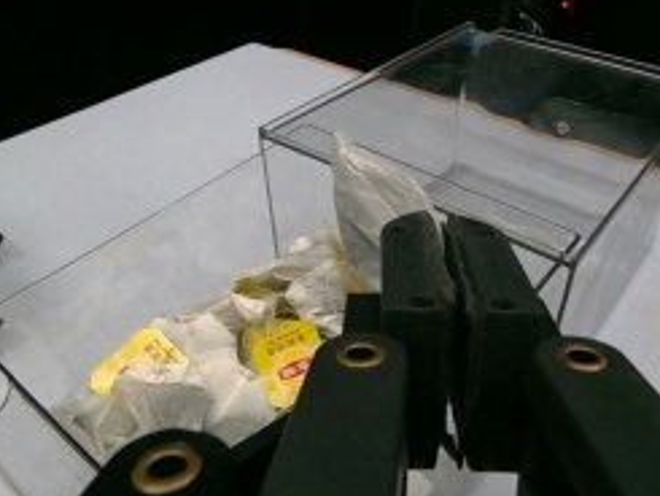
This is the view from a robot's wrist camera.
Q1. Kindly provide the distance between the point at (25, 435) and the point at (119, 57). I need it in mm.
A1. 1217 mm

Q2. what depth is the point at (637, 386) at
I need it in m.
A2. 0.063 m

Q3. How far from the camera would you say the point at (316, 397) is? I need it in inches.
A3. 2.5 in

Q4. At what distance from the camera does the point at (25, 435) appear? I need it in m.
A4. 0.176 m

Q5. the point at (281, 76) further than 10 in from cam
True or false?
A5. True

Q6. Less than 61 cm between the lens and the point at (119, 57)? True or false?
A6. False

